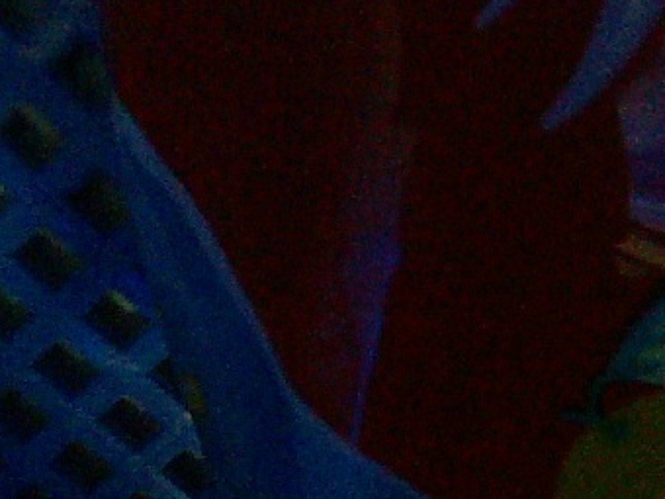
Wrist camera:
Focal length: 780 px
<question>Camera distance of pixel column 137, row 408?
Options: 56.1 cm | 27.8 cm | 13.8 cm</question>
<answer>13.8 cm</answer>
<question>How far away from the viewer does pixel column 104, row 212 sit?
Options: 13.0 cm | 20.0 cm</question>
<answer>13.0 cm</answer>
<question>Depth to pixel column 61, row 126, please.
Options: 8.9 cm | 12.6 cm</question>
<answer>12.6 cm</answer>
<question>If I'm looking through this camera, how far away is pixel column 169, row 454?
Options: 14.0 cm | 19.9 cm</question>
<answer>14.0 cm</answer>
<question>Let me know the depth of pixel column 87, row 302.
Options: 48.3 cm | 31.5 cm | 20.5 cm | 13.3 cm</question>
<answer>13.3 cm</answer>
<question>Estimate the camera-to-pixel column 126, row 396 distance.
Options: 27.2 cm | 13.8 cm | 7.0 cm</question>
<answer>13.8 cm</answer>
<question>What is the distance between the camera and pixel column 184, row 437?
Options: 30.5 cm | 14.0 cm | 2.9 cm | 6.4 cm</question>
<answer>14.0 cm</answer>
